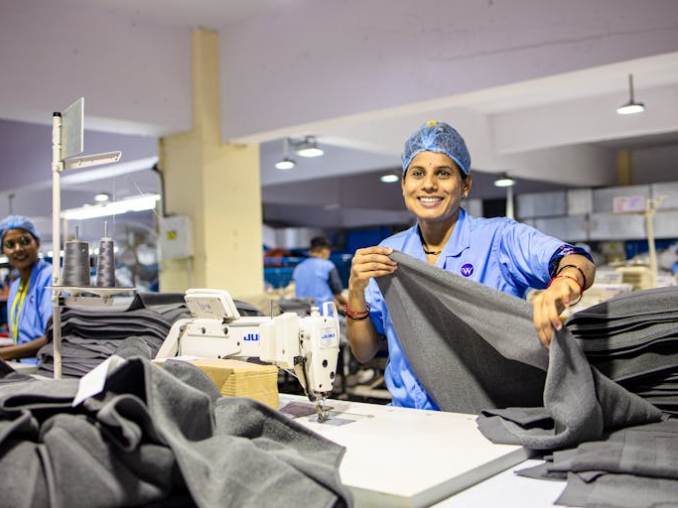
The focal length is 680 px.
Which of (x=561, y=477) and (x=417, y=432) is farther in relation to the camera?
(x=417, y=432)

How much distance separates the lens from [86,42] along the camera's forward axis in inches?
193

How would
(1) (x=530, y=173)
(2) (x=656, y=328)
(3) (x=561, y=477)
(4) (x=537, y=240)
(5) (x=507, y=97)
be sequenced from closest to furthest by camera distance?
(3) (x=561, y=477) → (2) (x=656, y=328) → (4) (x=537, y=240) → (5) (x=507, y=97) → (1) (x=530, y=173)

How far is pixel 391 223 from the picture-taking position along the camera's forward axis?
59.3 feet

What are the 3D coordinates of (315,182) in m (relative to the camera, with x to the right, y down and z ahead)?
(-0.49, -1.47, 13.99)

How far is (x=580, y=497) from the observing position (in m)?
1.08

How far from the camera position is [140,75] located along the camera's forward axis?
5244 millimetres

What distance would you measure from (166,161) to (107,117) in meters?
0.89

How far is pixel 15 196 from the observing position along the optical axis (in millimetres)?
10995

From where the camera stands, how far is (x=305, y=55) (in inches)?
204

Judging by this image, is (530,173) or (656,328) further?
(530,173)

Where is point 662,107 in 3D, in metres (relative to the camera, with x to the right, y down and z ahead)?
(3.92, -1.78, 8.24)

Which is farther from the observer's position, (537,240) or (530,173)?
(530,173)

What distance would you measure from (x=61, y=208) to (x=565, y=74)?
3057 mm

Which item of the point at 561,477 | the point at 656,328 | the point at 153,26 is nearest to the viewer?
the point at 561,477

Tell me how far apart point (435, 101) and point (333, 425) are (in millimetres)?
3370

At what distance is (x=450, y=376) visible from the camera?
178cm

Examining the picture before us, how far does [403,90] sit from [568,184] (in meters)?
7.87

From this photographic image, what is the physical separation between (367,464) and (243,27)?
4.89 metres

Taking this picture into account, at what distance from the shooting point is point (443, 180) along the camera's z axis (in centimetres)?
206

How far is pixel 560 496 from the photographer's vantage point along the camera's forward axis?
111cm

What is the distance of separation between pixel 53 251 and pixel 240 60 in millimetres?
3821

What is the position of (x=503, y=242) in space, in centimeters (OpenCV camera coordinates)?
(48, -3, 198)
